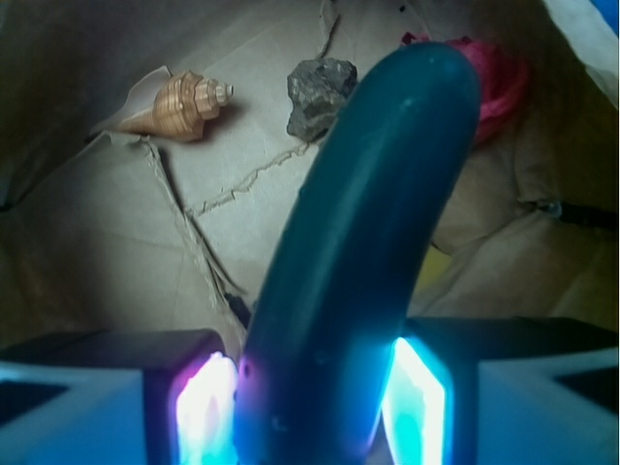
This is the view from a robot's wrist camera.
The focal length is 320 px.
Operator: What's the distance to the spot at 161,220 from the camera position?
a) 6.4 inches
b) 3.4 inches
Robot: a
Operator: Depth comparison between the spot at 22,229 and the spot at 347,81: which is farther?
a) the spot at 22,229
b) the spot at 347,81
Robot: a
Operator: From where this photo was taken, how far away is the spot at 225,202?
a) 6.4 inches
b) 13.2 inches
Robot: a
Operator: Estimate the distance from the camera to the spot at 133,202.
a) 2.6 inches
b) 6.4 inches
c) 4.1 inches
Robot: b
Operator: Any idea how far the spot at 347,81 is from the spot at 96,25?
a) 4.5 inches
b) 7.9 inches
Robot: a
